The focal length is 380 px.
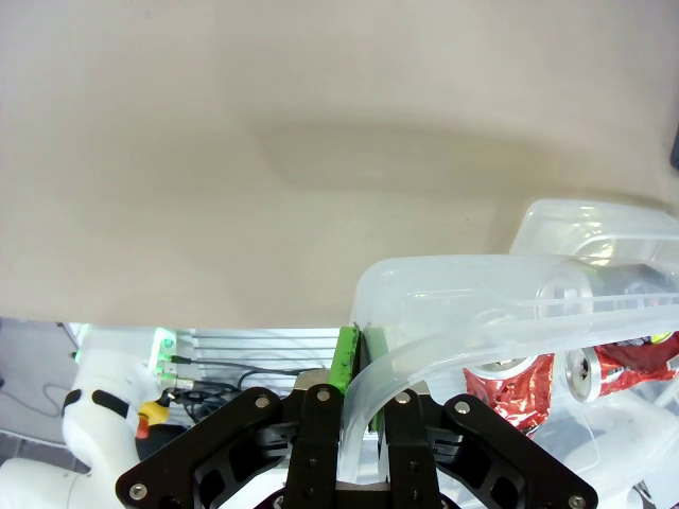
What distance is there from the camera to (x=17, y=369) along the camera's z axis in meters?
1.803

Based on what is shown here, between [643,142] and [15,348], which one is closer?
[643,142]

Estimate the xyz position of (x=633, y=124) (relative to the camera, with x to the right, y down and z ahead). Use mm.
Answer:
(331, -153, 323)

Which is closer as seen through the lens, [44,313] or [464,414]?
[464,414]

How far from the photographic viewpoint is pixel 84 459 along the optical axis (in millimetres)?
377

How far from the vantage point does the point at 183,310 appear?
16.01 inches

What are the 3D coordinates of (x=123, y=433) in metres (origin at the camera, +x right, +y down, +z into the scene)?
(-0.289, 0.232, 0.423)

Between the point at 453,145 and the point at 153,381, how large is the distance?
542 mm

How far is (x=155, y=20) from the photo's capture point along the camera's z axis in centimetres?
23.1

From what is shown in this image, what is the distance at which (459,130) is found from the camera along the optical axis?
319 mm

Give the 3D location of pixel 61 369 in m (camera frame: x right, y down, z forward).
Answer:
(-1.672, 0.656, 1.818)

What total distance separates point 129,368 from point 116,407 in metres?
0.077

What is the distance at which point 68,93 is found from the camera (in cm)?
24.9

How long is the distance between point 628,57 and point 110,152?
51.4cm

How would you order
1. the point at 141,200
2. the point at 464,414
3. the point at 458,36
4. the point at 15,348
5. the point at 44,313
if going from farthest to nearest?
the point at 15,348
the point at 44,313
the point at 141,200
the point at 458,36
the point at 464,414

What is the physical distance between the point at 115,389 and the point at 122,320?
13.1 centimetres

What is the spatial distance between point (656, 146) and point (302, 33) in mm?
427

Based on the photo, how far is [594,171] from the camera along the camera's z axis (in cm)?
35.7

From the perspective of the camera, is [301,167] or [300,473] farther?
[301,167]

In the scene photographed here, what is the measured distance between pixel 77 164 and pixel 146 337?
0.344 m

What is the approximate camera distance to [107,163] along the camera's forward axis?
295 millimetres

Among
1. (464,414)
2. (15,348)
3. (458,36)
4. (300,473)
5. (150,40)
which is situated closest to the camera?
(300,473)

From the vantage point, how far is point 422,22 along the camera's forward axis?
10.21 inches
